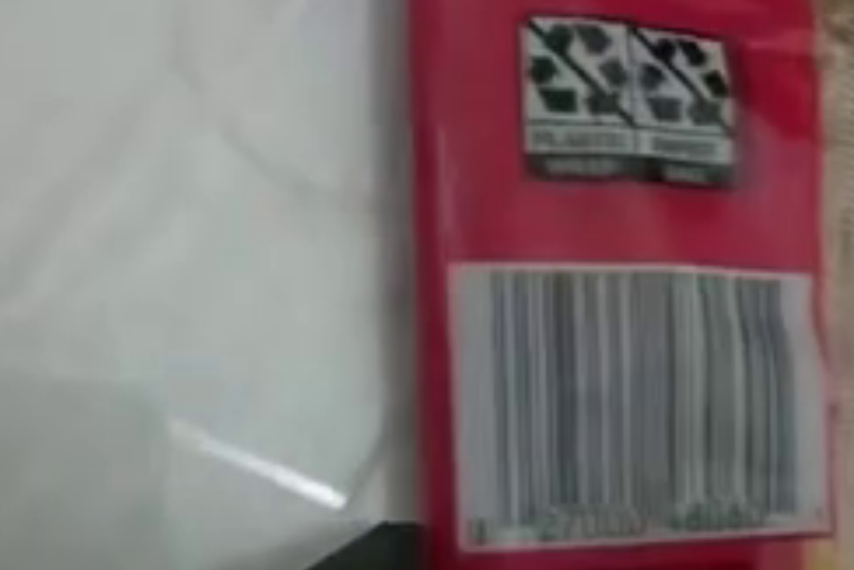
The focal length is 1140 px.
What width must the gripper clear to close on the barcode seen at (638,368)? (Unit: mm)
27 mm.
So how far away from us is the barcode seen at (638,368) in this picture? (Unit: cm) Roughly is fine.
12 cm.
